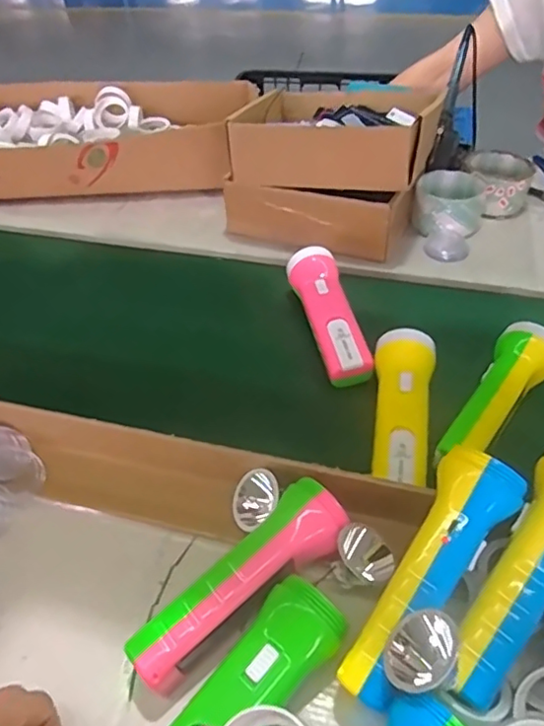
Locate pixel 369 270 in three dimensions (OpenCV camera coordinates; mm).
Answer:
(109, -104, 654)

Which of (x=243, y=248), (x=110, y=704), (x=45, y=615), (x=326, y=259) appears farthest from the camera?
(x=243, y=248)

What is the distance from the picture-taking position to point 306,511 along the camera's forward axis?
386mm

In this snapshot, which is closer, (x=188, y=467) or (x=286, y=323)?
(x=188, y=467)

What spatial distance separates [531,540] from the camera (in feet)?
1.11

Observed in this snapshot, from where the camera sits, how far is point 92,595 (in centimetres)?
40.7

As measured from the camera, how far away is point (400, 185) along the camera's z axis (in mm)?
606

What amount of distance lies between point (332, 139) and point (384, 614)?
455 millimetres

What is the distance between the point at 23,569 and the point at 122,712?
5.01 inches

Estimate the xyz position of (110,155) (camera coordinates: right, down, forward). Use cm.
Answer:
(-20.9, -26.9, 75.2)

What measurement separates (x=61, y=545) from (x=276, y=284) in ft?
1.15

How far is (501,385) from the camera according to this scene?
476 millimetres

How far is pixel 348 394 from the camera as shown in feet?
1.76

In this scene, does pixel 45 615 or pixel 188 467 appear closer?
pixel 45 615

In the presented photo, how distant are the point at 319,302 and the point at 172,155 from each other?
1.183 ft

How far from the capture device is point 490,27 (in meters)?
0.90

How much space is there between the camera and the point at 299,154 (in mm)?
622

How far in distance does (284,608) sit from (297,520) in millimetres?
55

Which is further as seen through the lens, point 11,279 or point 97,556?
point 11,279

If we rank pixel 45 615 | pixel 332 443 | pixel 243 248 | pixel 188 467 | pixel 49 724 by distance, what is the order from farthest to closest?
pixel 243 248 > pixel 332 443 > pixel 188 467 > pixel 45 615 > pixel 49 724

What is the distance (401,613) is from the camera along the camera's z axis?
0.33 metres

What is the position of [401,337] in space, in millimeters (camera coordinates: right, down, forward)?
(113, -22, 508)

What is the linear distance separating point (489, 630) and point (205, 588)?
165mm
